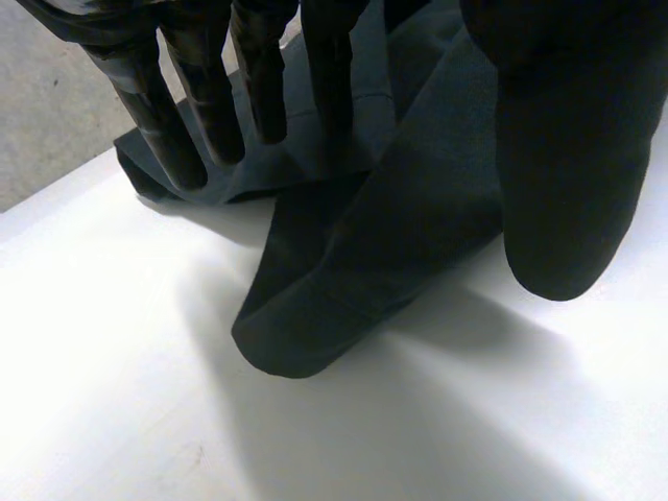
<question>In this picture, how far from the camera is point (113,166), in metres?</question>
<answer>0.480 metres</answer>
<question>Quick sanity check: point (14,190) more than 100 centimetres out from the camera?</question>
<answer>No</answer>
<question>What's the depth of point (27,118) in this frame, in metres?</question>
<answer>0.523 metres</answer>
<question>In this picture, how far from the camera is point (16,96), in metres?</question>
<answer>0.510 metres</answer>
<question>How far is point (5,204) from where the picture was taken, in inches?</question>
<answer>21.3 inches</answer>
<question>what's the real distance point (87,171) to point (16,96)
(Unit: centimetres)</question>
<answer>12.6 centimetres</answer>
